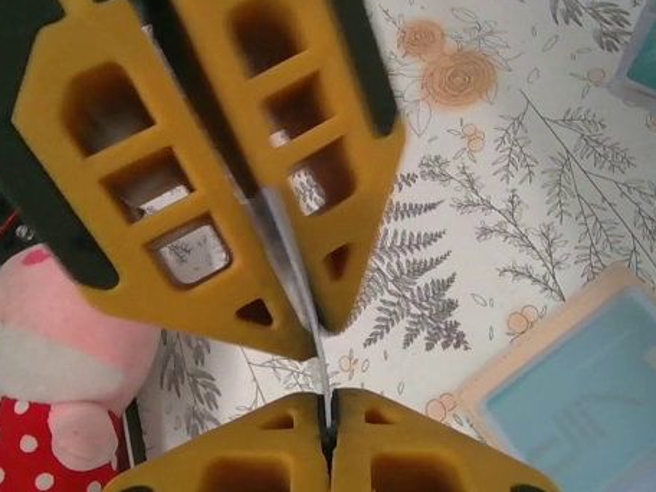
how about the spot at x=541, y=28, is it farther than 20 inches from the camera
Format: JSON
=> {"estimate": false}
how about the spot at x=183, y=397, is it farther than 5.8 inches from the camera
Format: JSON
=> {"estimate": true}
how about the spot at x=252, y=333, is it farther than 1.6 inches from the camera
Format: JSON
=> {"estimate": true}
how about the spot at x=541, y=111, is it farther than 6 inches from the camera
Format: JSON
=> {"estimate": true}
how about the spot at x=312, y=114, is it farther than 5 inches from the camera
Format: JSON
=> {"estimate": false}
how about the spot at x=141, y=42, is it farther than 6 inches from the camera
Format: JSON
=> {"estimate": false}
